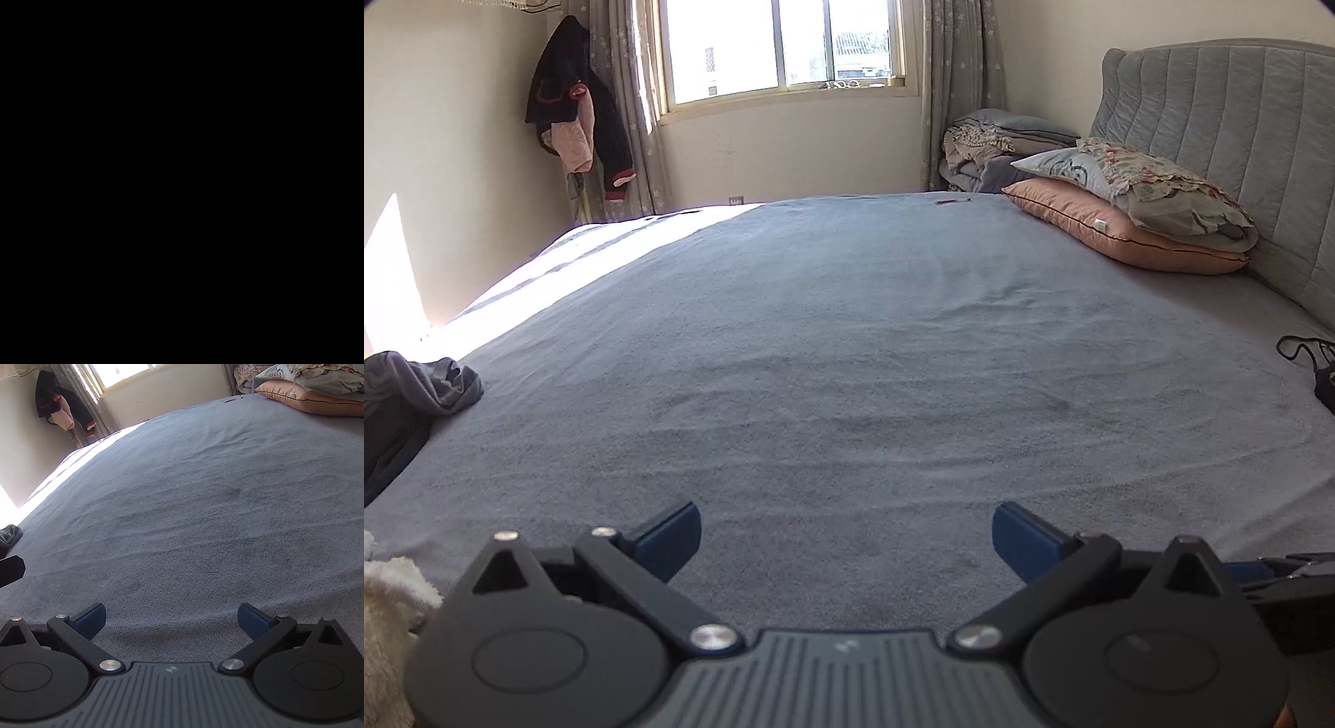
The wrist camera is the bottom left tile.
[request] Does the point at column 290, row 508 or the point at column 57, row 449 sit farther from the camera?
[reply] It's the point at column 57, row 449.
[request] Does the point at column 278, row 488 or the point at column 107, row 392 sit farther from the camera?
[reply] It's the point at column 107, row 392.
[request] Does the point at column 178, row 483 or the point at column 48, row 505 sit farther from the camera?
[reply] It's the point at column 48, row 505.
[request] Kindly provide the distance between the point at column 48, row 505 and the point at column 290, row 508.
[reply] Looks like 867 millimetres.
[request] Checking: how far is the point at column 278, row 488 from the point at column 166, row 455?
[reply] My estimate is 392 millimetres.
